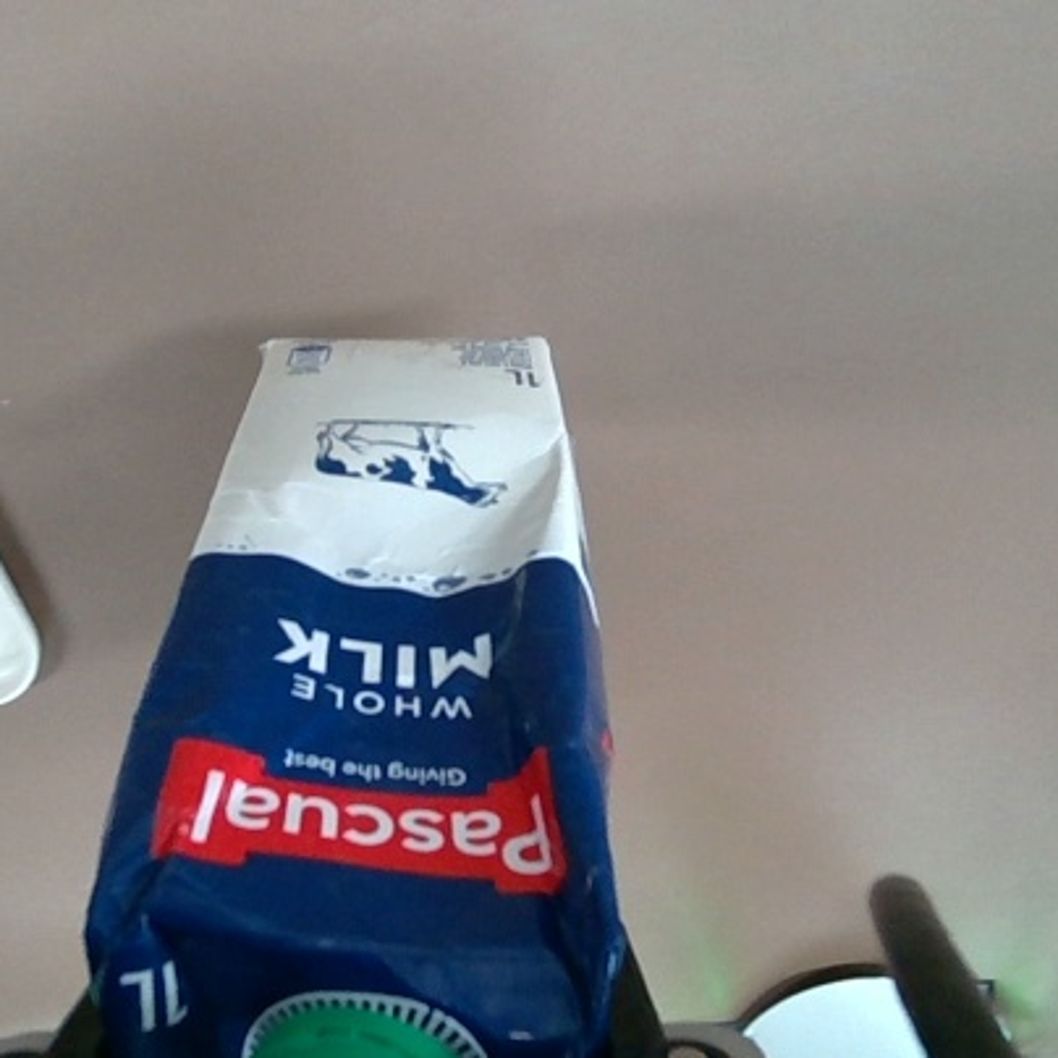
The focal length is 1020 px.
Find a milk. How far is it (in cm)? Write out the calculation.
Pixel: (381, 718)
Endpoints: (119, 780), (607, 775)
Apparent size = √((607 − 119)² + (780 − 775)²) = 488 px
Actual size ≈ 6.8 cm
Depth = focal length × actual size ÷ apparent size = 1020 × 6.8 ÷ 488 = 14.2 cm
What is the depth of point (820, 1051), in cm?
57.9
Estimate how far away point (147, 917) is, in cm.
12.1
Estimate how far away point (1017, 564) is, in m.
0.450
